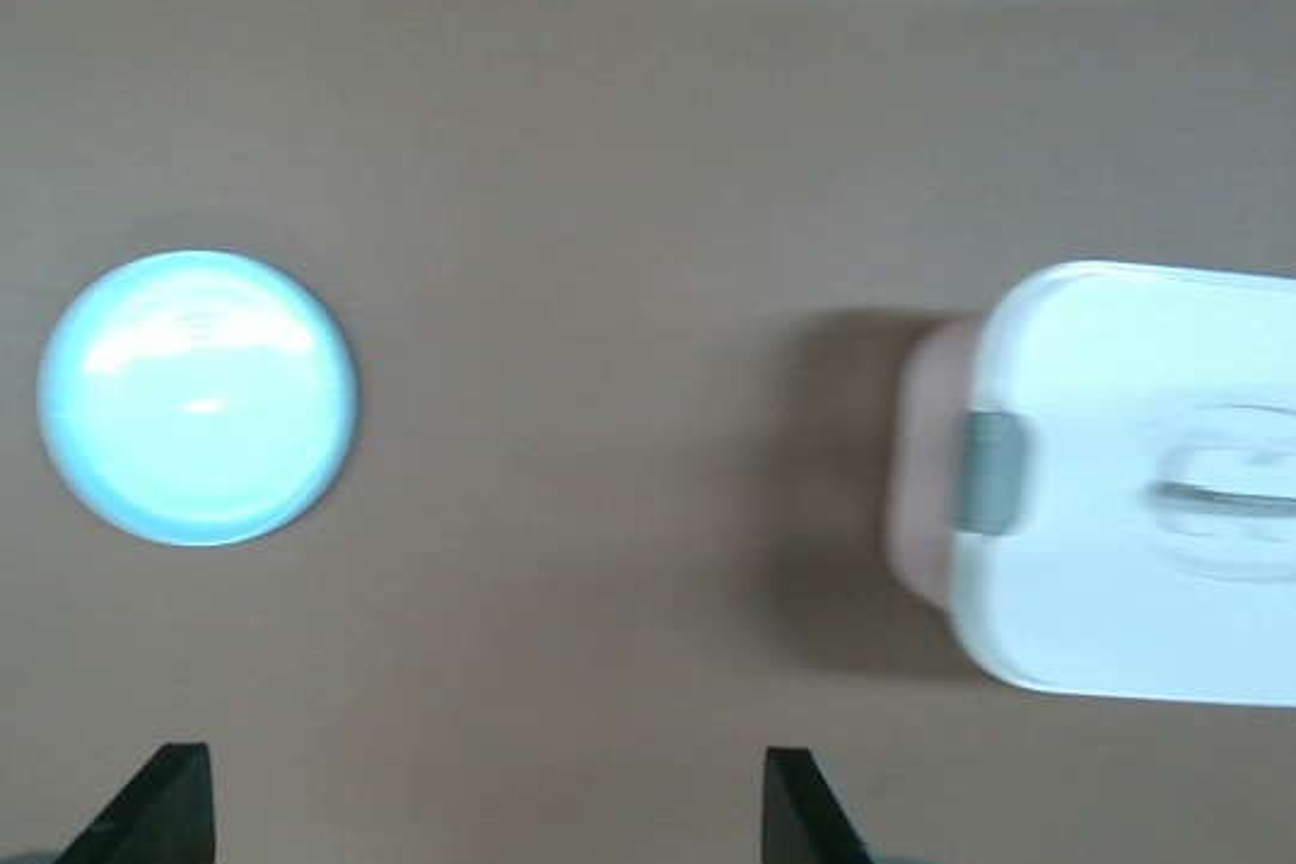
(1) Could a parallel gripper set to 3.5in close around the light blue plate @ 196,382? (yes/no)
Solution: no
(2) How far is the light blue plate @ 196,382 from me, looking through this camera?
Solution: About 601mm from the camera.
